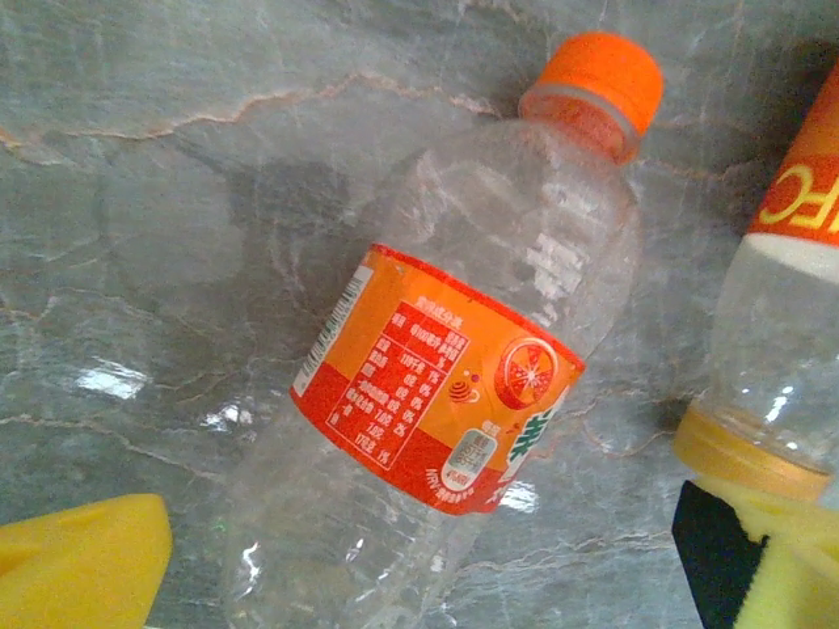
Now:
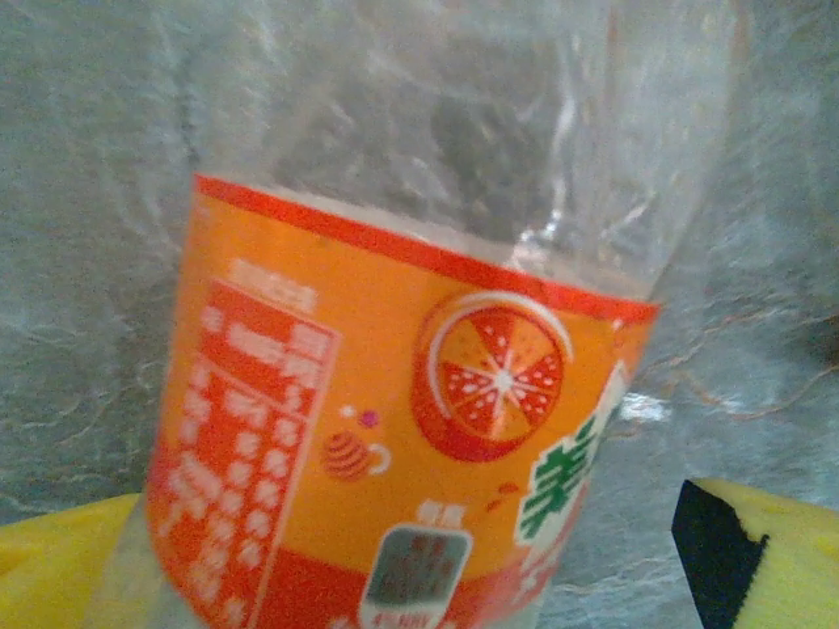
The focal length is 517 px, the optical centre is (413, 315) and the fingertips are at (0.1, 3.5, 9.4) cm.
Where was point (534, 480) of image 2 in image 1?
[524, 428]
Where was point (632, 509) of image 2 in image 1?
[539, 509]
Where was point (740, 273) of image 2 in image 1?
[619, 365]
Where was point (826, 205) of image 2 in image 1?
[668, 334]
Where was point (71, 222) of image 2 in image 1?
[241, 257]
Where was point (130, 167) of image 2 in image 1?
[288, 232]
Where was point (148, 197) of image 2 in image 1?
[294, 252]
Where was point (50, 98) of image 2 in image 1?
[255, 184]
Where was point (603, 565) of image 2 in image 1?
[515, 549]
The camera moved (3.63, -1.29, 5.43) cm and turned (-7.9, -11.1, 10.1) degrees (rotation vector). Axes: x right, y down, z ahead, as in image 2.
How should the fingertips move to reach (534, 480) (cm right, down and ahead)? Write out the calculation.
Match in image 1: (524, 428)
Lens distortion: small
Without the rotation = (524, 428) rotated by (7.9, 11.1, -10.1) degrees = (644, 329)
Disparity in y = 329 - 480 = -151 px
Pixels from centre = 329 - 315 = 14 px
Depth = (focal length * move down - pixels from centre * move ahead) / disparity = (517 * (-1.29) - 14 * 5.43) / (-151) = (-666.93 - 76.02) / (-151) = -742.95 / (-151) = 4.9 cm
Right of the camera = (x - centre x) * depth / focal length = (534 - 413) * 4.9 / 517 = 1.1 cm
Down from the camera = (y - centre y) * depth / focal length = (480 - 315) * 4.9 / 517 = 1.6 cm
From the fingertips = (right, down, depth) - fingertips = (1.1, 1.6, 4.9) - (0.1, 3.5, 9.4) = (1.0, -1.9, -4.5) cm
Is that point where the fingertips would close? no
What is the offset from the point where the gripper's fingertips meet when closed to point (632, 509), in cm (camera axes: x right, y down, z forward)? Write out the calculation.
Match in image 1: (539, 509)
Lens distortion: small
Without the rotation = (539, 509) rotated by (7.9, 11.1, -10.1) degrees = (672, 408)
Disparity in y = 408 - 509 = -101 px
Pixels from centre = 408 - 315 = 93 px
Depth = (focal length * move down - pixels from centre * move ahead) / disparity = (517 * (-1.29) - 93 * 5.43) / (-101) = (-666.93 - 504.99) / (-101) = -1171.92 / (-101) = 11.6 cm
Right of the camera = (x - centre x) * depth / focal length = (632 - 413) * 11.6 / 517 = 4.9 cm
Down from the camera = (y - centre y) * depth / focal length = (509 - 315) * 11.6 / 517 = 4.4 cm
From the fingertips = (right, down, depth) - fingertips = (4.9, 4.4, 11.6) - (0.1, 3.5, 9.4) = (4.8, 0.9, 2.2) cm
Is that point where the fingertips would close? no
